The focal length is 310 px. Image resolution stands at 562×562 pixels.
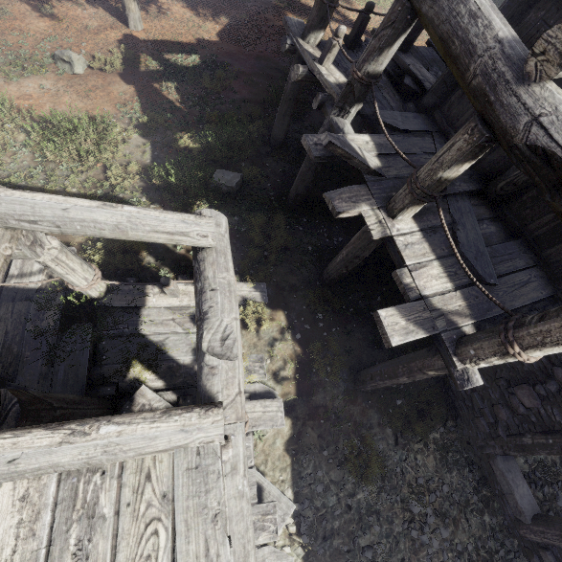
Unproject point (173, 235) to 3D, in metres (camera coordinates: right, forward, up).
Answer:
(-1.30, 3.74, 0.55)

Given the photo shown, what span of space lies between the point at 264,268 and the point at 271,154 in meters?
4.07

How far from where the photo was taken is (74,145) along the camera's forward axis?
24.5ft

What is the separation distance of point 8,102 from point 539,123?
38.1ft

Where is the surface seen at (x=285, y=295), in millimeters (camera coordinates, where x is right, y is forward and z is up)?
(110, 6697, -320)

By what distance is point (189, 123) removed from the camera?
901 centimetres

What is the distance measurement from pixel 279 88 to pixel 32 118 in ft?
22.9

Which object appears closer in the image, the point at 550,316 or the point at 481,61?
the point at 550,316

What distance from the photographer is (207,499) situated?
102 inches

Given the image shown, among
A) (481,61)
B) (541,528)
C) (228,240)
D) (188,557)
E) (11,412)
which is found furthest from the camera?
(541,528)

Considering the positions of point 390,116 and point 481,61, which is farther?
point 390,116

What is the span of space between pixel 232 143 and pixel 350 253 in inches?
200

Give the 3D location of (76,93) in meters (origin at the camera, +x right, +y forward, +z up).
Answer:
(-5.85, 8.93, 5.36)

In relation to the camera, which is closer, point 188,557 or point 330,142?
point 188,557

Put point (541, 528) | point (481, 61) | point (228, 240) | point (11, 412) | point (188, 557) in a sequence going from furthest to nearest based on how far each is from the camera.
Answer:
point (541, 528) → point (228, 240) → point (481, 61) → point (11, 412) → point (188, 557)

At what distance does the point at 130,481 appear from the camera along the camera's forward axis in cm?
251

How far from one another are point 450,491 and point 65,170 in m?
11.7

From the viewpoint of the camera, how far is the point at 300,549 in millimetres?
5538

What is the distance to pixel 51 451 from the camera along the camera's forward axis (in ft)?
7.64

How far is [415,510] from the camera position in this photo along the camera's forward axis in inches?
247

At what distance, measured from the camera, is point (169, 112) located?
9.17m

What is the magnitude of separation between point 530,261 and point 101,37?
13.8 m

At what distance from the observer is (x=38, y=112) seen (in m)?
8.35
